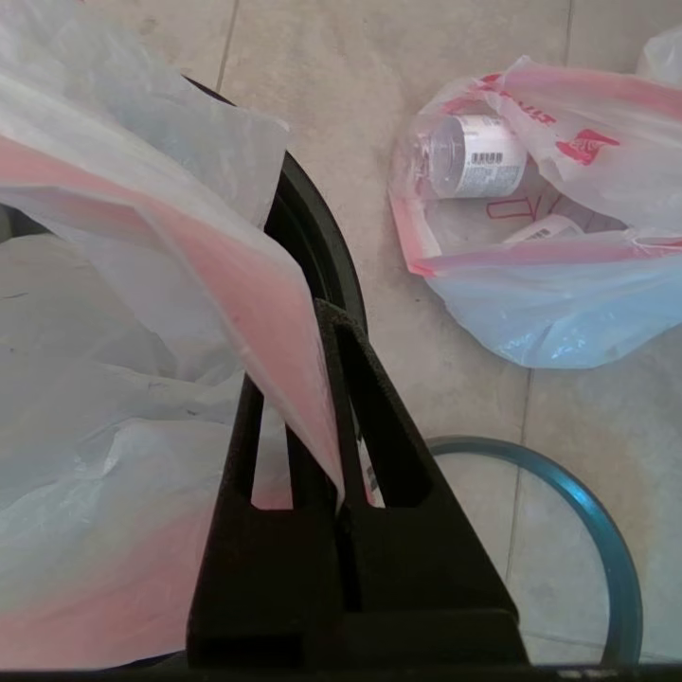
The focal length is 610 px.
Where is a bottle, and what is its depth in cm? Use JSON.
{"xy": [476, 154], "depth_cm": 45.2}
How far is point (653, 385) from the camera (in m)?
0.504
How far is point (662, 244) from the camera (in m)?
0.315
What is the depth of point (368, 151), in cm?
51.7
